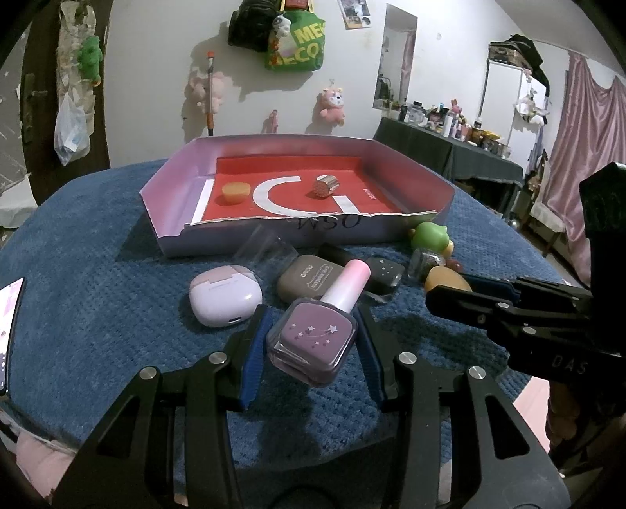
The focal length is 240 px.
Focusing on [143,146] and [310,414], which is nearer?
[310,414]

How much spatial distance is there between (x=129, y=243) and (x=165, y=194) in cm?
6.9

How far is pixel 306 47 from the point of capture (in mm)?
955

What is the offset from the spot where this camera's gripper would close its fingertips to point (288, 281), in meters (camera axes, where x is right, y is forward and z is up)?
(-0.016, 0.043, 0.012)

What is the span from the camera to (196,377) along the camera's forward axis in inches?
2.57

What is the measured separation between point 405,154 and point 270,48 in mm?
1032

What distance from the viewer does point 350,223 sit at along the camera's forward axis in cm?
22.0

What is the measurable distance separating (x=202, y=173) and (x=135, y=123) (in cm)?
121.8

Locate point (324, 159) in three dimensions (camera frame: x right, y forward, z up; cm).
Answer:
(2.3, 39.8, 15.7)

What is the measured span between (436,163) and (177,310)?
1382 mm

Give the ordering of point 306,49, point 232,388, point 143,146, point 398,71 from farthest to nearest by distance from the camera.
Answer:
point 398,71 > point 143,146 > point 306,49 > point 232,388

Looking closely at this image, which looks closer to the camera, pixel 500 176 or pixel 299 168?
pixel 299 168

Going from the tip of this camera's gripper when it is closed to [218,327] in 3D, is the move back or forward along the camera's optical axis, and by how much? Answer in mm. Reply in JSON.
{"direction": "forward", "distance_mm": 23}

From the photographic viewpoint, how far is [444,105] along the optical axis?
149.5 cm

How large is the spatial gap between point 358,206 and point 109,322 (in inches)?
12.16

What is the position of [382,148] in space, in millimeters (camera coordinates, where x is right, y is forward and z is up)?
(123, 377, 173)

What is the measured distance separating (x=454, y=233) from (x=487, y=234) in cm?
8.0

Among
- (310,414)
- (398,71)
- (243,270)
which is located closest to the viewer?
(310,414)

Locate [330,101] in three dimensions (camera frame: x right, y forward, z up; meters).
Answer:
(0.120, 1.264, 0.898)

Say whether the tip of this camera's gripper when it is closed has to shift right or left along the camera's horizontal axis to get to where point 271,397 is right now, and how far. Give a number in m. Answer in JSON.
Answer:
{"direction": "left", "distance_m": 0.023}

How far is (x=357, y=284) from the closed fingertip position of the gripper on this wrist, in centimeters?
3.0

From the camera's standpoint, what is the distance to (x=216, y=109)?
1.065 m

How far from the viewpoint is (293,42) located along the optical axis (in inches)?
35.85

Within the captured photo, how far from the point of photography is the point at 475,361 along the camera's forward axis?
0.465ft

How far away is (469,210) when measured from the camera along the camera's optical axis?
0.376 metres

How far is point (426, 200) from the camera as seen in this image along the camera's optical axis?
11.45 inches
